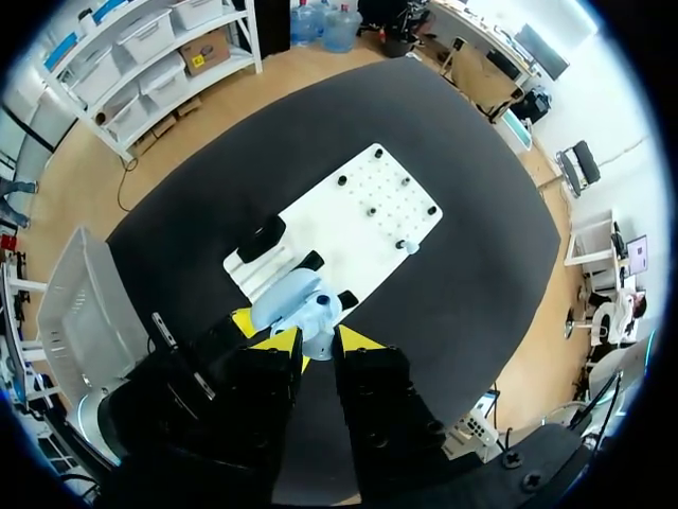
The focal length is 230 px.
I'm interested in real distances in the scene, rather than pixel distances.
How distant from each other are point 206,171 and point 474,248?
0.46m

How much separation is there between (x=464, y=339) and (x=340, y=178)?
0.32 metres

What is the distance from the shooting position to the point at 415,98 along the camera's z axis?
14.64 inches

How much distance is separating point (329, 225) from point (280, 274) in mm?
91

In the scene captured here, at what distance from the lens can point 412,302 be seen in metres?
0.30

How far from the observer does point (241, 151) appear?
313 millimetres

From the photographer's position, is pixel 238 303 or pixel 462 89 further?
pixel 462 89

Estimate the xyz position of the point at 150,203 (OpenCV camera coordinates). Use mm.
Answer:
(-292, -74, 285)

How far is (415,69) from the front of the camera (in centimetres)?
39.8

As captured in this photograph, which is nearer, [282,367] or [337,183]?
[282,367]

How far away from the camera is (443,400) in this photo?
27.4 centimetres

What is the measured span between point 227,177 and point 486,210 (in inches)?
17.89

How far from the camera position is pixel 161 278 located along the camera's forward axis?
0.27 metres

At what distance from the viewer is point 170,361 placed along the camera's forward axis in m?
0.11

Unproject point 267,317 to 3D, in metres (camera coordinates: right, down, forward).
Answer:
(-0.033, 0.040, 0.121)

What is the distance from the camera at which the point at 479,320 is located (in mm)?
303

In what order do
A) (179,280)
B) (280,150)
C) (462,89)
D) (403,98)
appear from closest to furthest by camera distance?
(179,280) → (280,150) → (403,98) → (462,89)

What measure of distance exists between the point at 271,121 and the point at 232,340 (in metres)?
0.34

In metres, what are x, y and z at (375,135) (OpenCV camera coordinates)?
(0.084, -0.190, 0.340)

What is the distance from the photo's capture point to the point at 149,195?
287 mm

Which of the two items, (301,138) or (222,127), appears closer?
(301,138)

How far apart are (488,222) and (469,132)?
0.702 feet

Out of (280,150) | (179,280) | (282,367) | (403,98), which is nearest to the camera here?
(282,367)
